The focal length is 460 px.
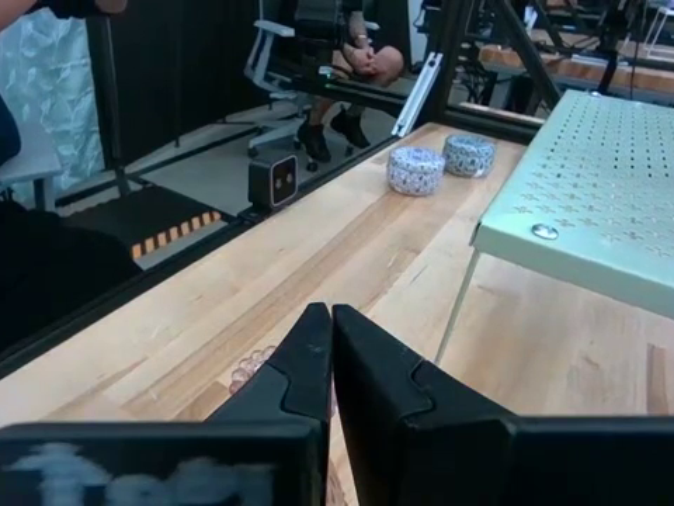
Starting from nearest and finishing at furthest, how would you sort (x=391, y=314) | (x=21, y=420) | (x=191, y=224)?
(x=21, y=420) < (x=391, y=314) < (x=191, y=224)

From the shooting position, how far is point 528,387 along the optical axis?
0.980 feet

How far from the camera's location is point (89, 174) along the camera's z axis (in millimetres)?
2147

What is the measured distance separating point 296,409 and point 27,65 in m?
2.167

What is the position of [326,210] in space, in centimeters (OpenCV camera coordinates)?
(-1.2, -4.3, 46.5)

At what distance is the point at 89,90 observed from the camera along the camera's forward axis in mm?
1981

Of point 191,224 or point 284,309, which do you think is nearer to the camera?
point 284,309

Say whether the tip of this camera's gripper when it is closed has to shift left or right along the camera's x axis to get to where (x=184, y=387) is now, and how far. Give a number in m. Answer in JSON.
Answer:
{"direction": "left", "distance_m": 0.089}

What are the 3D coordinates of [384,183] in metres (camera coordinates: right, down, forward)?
(0.052, -0.080, 0.535)

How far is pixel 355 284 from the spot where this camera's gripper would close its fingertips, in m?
0.256

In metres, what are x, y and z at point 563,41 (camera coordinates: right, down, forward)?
(0.694, -0.652, 1.469)

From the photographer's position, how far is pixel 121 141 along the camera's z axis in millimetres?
2272

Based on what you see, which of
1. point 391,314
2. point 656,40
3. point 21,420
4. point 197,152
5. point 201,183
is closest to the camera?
point 21,420

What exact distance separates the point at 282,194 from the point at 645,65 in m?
1.466

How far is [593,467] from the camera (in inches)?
1.42

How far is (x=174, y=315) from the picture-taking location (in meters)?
0.307

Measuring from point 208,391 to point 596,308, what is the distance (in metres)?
0.306

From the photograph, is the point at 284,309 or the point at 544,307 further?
the point at 544,307

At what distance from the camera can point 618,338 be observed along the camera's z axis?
0.353m

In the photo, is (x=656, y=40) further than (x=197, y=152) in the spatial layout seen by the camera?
No

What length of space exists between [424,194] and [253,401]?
0.476 metres

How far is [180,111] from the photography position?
2.631 metres

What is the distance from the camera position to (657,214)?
8.01 inches

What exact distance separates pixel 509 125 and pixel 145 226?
166.4 centimetres

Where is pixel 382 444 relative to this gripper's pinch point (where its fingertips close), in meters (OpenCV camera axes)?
(0.007, 0.010, -0.041)

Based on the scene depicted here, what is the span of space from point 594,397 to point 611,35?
133.7 cm

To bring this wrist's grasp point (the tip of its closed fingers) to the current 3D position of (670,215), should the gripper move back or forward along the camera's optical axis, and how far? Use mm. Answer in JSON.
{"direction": "forward", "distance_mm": 94}
